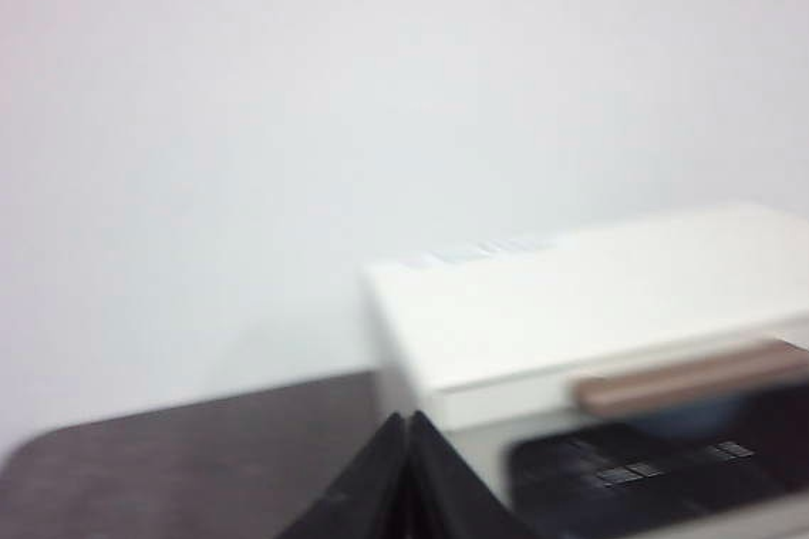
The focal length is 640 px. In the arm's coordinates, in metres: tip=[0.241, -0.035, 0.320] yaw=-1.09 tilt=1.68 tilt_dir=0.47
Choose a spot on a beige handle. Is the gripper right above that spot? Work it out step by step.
Beige handle: at (744, 369)
Going straight down, the gripper lands: below the picture
Error right in the picture ~ 0.168 m
Error up in the picture ~ 0.214 m
Picture right, in the arm's axes = (cos(yaw), sin(yaw)) = (cos(-1.09), sin(-1.09)) = (0.462, -0.887)
Picture up, in the arm's axes = (-sin(yaw), cos(yaw)) = (0.887, 0.462)
Move = error right * picture right + error up * picture up = 0.168 * (0.462, -0.887) + 0.214 * (0.887, 0.462) = (0.267, -0.050) m
Goal = tip + move = (0.241, -0.035) + (0.267, -0.050) = (0.508, -0.085) m
Distance to move = sqrt(0.267**2 + (-0.050)**2) = 0.272 m
Lined up (within 0.02 m)? 0.272 >= 0.02, so no
